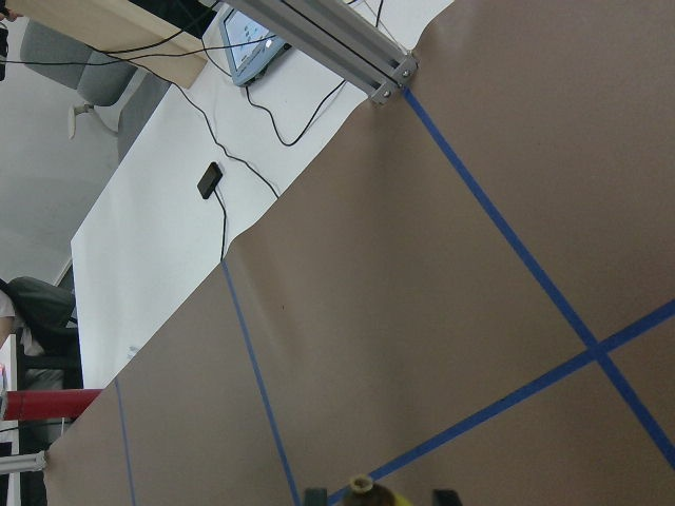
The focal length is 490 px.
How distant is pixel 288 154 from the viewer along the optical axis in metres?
0.898

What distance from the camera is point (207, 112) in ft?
3.698

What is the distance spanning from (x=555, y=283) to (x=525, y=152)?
132 mm

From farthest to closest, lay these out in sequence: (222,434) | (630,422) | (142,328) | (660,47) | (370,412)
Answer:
(142,328)
(222,434)
(370,412)
(660,47)
(630,422)

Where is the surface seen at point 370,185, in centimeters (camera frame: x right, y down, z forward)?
(4.1, -8.2, 60.3)

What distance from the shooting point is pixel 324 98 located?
85.6 cm

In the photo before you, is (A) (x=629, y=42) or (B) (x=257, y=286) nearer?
(A) (x=629, y=42)

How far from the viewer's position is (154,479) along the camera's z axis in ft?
2.689

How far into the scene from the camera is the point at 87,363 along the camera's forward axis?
134.2 centimetres

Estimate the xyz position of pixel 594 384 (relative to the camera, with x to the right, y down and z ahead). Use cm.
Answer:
(21.1, 11.0, 40.0)

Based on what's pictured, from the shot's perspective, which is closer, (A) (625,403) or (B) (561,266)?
(A) (625,403)

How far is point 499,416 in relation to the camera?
1.469ft

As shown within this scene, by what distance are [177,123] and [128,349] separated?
1.875ft

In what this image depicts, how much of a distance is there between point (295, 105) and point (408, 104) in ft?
1.224

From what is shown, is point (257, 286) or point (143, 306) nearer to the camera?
point (257, 286)

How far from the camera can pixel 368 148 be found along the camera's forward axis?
61.6 centimetres

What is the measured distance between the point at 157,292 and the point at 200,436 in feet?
1.583

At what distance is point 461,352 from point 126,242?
108.0 cm

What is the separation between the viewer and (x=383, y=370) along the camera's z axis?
544 mm

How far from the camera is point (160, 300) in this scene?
1124 millimetres

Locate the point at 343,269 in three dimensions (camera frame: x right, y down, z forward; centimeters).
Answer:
(0.7, 2.3, 61.1)

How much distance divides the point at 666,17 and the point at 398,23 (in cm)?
42.8

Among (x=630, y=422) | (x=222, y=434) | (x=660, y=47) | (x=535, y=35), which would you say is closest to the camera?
(x=630, y=422)
